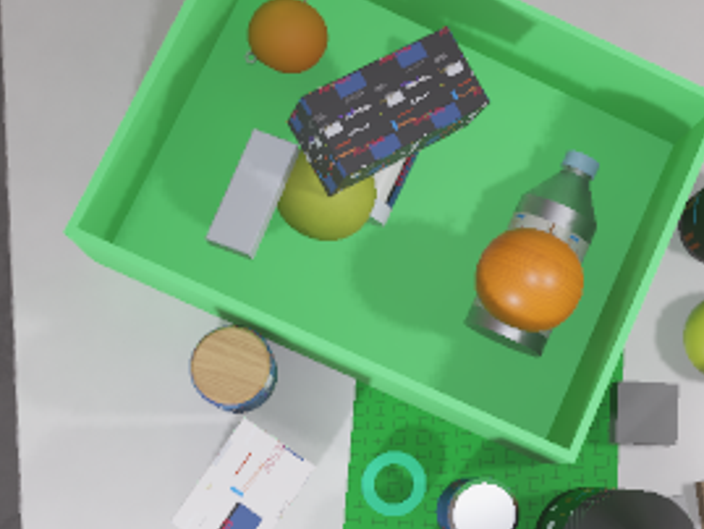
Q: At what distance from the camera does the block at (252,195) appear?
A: It's roughly 1.27 metres from the lens.
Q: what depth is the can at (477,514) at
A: Roughly 1.25 metres from the viewpoint.
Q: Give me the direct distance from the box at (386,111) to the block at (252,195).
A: approx 0.12 metres
